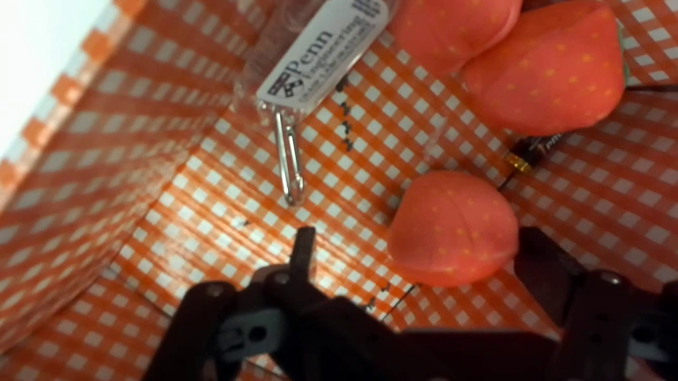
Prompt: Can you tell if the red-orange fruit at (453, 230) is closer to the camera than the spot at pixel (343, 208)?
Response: Yes.

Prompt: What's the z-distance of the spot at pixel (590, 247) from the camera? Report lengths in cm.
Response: 15 cm.

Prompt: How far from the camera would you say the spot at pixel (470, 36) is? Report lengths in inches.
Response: 5 in.

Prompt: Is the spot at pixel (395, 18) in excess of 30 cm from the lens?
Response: No.

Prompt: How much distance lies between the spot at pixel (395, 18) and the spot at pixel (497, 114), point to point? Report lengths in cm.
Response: 5 cm.

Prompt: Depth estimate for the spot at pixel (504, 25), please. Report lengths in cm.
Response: 13 cm.

